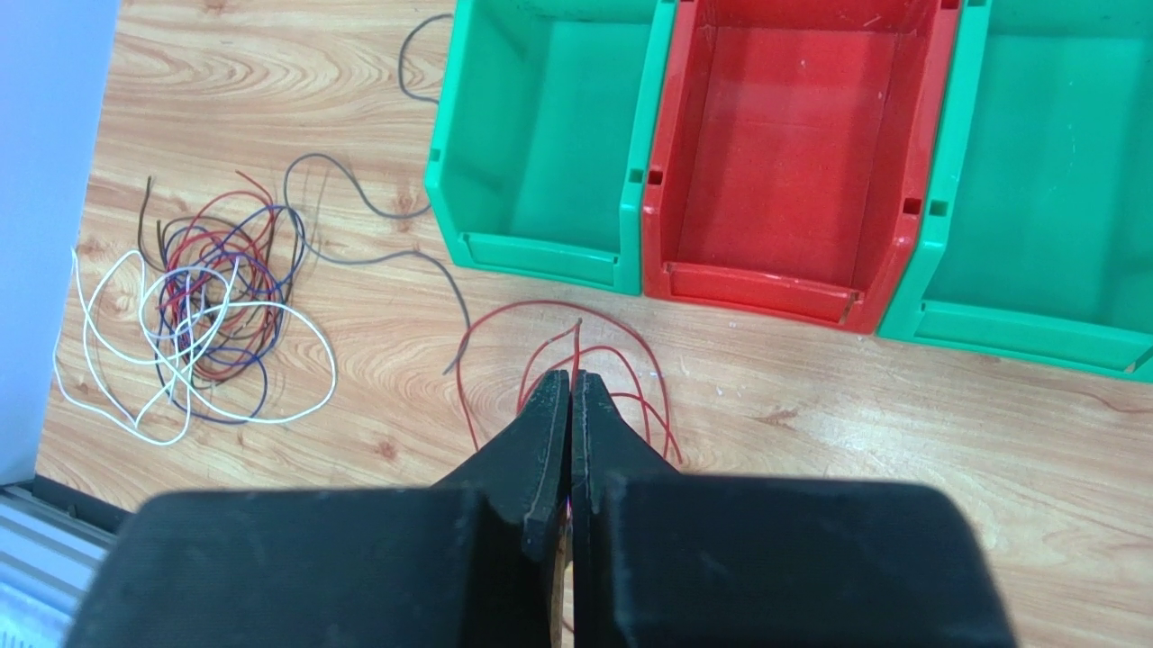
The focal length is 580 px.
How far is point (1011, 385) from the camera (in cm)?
30.1
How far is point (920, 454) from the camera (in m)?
0.312
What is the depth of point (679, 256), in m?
0.350
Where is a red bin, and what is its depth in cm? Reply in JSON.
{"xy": [798, 118], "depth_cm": 33.3}
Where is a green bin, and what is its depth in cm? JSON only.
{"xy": [554, 73], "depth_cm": 37.7}
